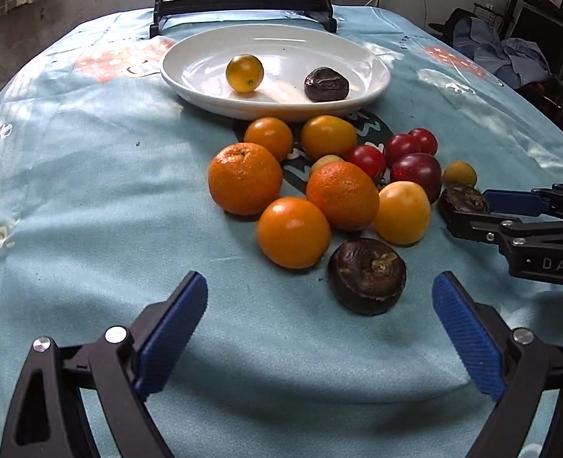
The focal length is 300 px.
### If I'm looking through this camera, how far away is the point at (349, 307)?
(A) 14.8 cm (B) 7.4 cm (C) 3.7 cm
(A)

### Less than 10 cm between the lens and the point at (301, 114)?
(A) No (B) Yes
(A)

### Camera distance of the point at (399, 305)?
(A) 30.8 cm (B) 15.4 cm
(B)

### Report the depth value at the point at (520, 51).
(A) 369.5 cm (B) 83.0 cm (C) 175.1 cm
(B)

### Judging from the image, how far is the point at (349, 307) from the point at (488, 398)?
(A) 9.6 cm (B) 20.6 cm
(A)

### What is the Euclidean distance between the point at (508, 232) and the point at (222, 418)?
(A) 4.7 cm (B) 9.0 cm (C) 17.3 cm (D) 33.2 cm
(C)

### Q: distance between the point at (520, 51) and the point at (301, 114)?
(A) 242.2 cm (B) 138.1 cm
(B)

